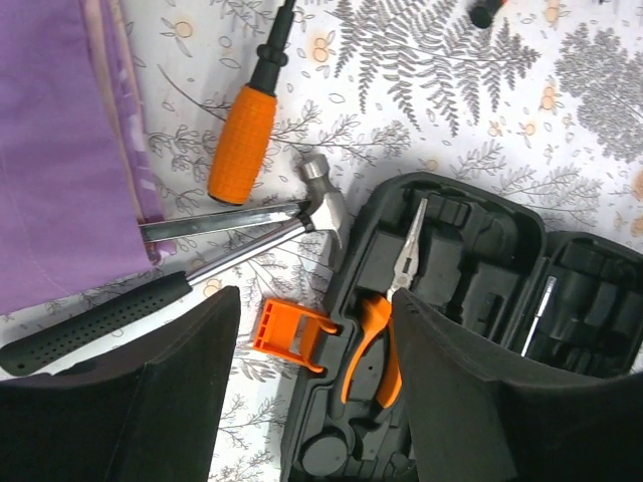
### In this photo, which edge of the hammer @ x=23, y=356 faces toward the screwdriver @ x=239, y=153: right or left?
right

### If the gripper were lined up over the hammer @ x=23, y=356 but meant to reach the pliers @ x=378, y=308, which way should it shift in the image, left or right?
right

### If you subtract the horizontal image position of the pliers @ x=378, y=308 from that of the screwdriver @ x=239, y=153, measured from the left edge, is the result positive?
no

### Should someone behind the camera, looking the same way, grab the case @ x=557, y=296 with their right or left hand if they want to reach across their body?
left

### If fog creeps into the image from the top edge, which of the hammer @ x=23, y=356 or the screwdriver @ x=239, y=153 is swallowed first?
the screwdriver

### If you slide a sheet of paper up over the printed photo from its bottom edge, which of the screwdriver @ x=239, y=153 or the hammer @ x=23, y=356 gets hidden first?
the hammer

